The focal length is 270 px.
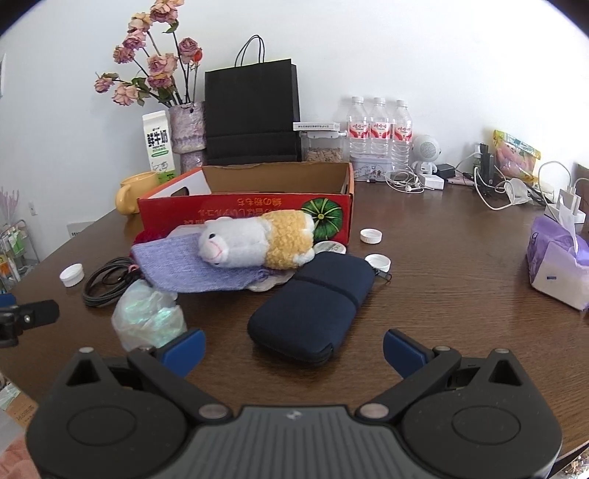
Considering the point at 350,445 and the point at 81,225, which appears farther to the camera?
the point at 81,225

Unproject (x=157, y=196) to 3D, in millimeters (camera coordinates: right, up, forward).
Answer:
(-238, 120, 421)

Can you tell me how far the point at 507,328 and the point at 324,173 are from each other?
431 millimetres

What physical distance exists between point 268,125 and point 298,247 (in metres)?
0.521

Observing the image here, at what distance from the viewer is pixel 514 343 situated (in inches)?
7.51

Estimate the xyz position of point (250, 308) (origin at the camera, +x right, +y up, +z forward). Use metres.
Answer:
(-0.043, -0.041, 0.260)

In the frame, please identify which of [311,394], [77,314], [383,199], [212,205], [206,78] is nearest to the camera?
[311,394]

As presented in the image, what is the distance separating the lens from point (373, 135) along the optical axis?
670 millimetres

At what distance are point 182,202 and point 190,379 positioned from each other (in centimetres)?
26.1

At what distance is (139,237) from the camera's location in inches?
13.34

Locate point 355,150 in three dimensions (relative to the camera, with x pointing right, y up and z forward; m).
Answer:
(0.164, 0.319, 0.695)

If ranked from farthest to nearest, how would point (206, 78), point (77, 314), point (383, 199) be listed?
point (206, 78)
point (383, 199)
point (77, 314)

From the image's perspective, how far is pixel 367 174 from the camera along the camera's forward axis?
0.647 m

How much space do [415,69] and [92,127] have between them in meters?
1.196

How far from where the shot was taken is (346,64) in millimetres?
614

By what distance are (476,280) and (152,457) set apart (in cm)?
34.5

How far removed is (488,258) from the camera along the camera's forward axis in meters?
0.318

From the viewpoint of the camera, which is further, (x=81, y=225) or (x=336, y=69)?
(x=81, y=225)

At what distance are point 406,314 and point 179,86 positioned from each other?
2.856ft

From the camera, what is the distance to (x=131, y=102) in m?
0.558

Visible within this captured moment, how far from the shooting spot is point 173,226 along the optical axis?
0.387 meters

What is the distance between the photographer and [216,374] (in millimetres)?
194

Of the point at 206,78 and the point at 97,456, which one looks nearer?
the point at 97,456
